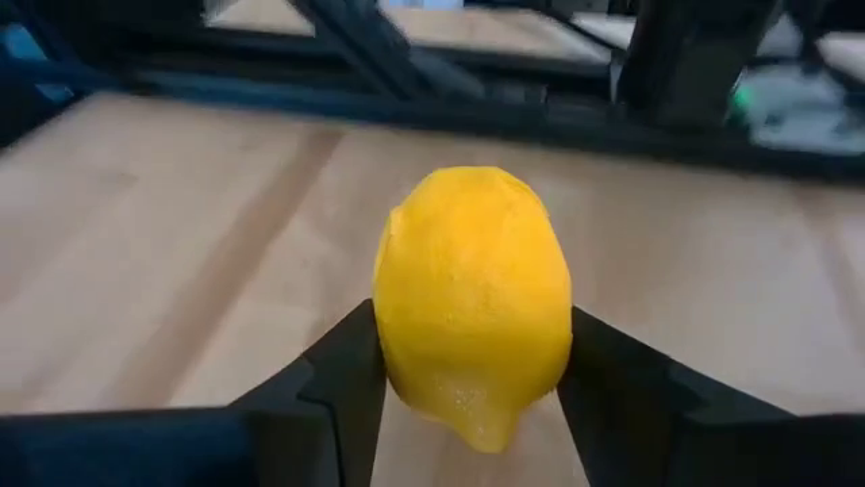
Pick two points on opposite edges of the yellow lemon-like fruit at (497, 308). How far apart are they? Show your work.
Actual size ≈ 3.9 cm
Edge pixels: (376, 312), (569, 307)
Size in pixels = √((569 − 376)² + (312 − 307)²) = 193 px
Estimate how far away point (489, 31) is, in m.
0.33
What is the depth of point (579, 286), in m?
0.17
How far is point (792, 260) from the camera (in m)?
0.17
